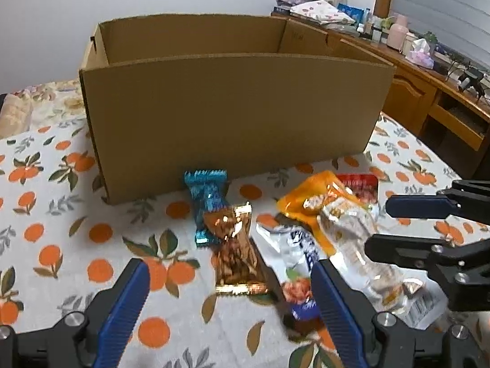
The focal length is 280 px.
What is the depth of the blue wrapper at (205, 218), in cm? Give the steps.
Real size ≈ 6.5 cm
Endpoints: (205, 169), (205, 247)
Size in pixels = 247 - 169 = 78 px
Distance = focal length * real size / size in pixels = 280 * 6.5 / 78 = 23.3 cm
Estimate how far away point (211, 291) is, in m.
0.178
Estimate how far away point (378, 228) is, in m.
0.220
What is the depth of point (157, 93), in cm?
17.2
